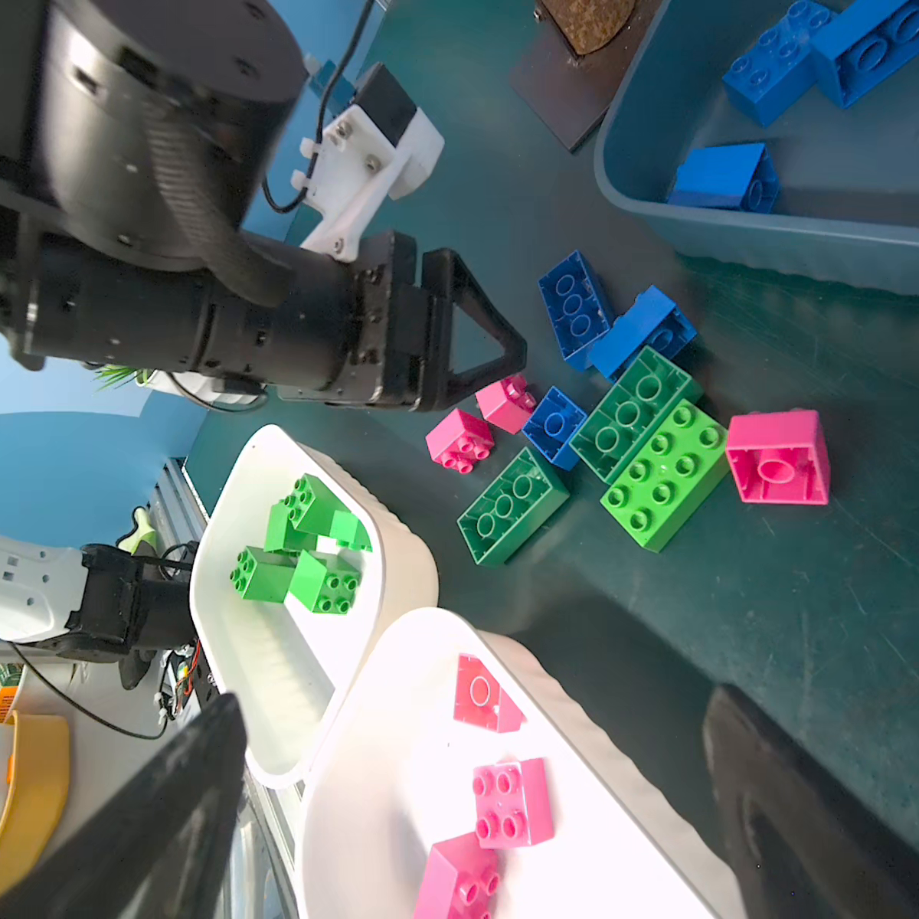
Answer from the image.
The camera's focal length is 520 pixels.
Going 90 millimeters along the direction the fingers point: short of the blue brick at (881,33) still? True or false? True.
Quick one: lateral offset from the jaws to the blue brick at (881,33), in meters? Looks like 0.196 meters right.
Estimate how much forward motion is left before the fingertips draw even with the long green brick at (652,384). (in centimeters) I'd say 18.1 centimeters.
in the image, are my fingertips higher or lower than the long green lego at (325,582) In the image, the fingertips appear lower than the long green lego at (325,582).
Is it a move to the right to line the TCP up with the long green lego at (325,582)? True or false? False.
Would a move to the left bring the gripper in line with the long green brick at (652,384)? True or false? False.
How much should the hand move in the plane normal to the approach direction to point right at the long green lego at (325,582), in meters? Shift 0.099 meters left and 0.180 meters down.
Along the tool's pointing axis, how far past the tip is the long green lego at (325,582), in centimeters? 22.8 centimeters more.
